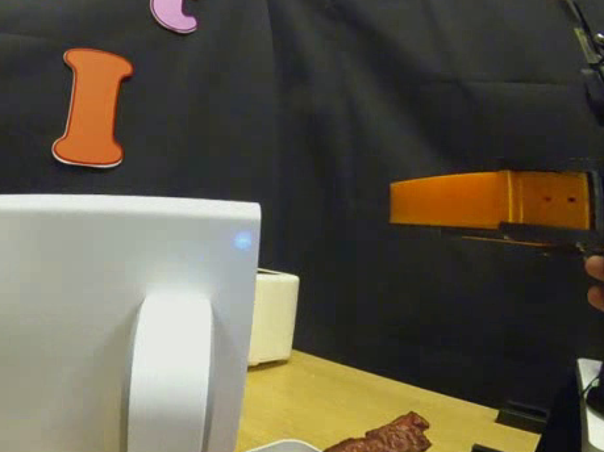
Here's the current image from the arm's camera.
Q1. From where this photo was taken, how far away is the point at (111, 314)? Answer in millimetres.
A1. 117 millimetres

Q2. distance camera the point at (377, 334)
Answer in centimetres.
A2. 107.2 centimetres

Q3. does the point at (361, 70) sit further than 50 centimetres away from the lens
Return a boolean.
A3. True

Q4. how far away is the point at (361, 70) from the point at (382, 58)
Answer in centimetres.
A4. 8.4 centimetres

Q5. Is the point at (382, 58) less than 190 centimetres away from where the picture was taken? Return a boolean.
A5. True

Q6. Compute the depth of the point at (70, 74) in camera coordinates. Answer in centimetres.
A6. 75.9 centimetres

